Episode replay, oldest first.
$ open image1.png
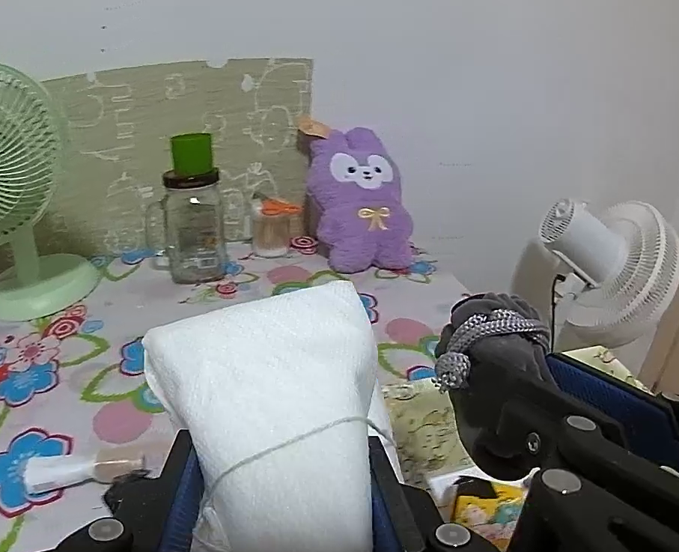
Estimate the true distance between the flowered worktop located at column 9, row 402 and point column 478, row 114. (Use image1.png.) ~79.6 cm
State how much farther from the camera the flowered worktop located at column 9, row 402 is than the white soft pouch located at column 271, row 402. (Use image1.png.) ~23.5 cm
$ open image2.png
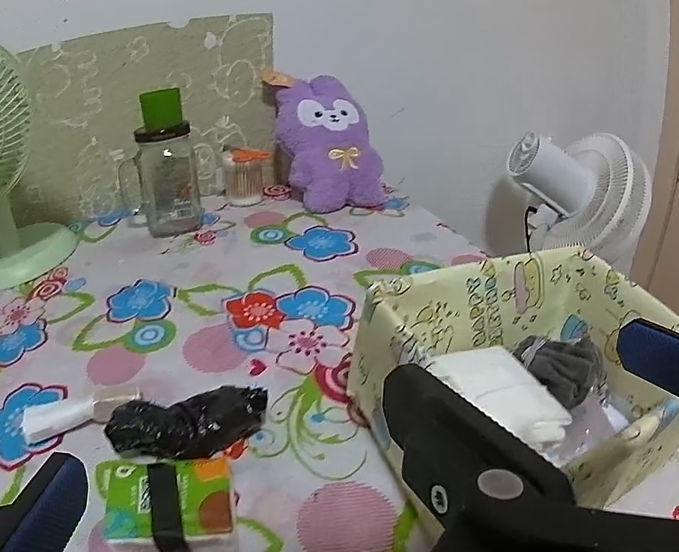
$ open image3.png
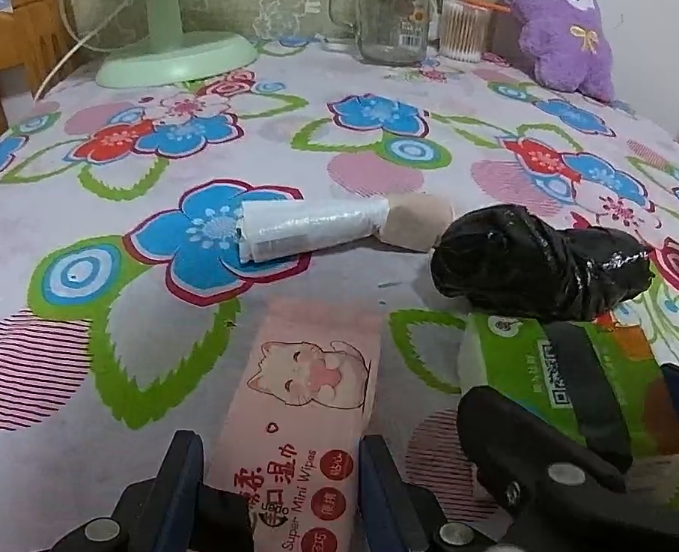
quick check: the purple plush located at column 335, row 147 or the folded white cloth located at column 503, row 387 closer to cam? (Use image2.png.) The folded white cloth
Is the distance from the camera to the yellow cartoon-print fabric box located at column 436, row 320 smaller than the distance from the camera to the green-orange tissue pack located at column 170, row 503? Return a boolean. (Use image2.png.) False
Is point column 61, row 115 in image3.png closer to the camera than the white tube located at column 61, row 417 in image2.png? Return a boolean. False
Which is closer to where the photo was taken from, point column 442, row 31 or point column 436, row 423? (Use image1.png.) Point column 436, row 423
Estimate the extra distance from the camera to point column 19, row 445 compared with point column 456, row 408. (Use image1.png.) ~15.4 cm
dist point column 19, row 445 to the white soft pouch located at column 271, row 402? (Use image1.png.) ~32.9 cm
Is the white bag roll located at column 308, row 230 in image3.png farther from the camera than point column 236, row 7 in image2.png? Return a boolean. False
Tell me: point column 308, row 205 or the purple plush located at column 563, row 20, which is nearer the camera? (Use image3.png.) Point column 308, row 205
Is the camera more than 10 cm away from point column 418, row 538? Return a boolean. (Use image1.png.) False
